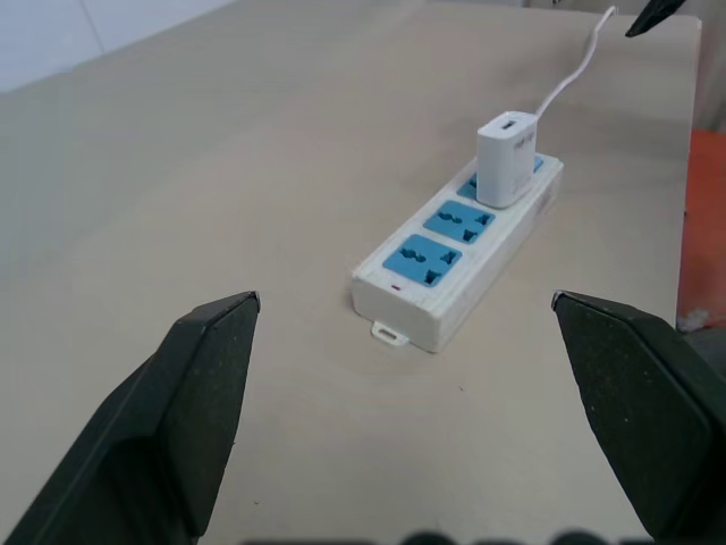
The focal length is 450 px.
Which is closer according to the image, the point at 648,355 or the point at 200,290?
the point at 648,355

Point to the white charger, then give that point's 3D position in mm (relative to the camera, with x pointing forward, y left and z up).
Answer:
(507,159), at (264, -86, 68)

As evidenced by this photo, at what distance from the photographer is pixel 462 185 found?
30.6 centimetres

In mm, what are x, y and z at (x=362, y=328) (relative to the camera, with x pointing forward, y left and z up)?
(272, 0, -33)

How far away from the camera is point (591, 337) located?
0.286 ft

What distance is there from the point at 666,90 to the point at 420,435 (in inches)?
18.27

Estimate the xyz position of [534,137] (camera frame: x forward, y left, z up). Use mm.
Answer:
(276, -107, 84)

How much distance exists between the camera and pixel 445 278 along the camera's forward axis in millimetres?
242

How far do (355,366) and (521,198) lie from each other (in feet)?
0.510

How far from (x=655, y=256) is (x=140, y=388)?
12.85 inches

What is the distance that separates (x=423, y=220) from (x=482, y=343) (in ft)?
0.273

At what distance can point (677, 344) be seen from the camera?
0.070 meters

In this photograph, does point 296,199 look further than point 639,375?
Yes

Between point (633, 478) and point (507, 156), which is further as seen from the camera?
point (507, 156)

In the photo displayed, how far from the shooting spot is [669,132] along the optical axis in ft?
1.318

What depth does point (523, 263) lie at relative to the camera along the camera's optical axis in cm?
30.3

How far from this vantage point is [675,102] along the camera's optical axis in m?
0.440

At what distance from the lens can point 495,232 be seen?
0.269 meters
